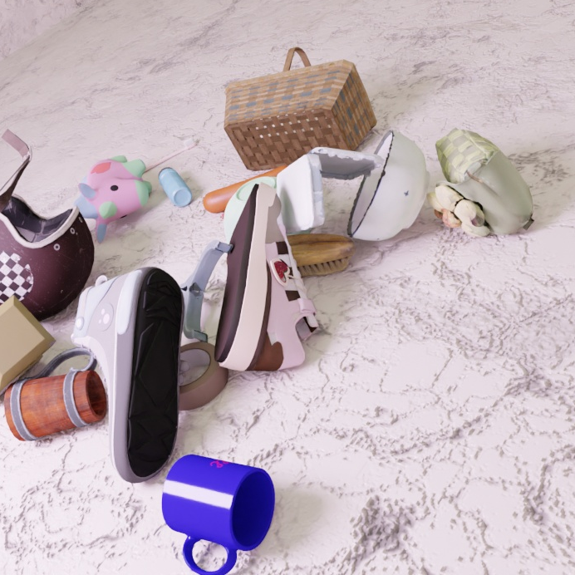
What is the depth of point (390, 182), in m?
0.99
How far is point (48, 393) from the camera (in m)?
0.97
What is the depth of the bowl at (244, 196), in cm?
118.8
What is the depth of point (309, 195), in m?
0.97
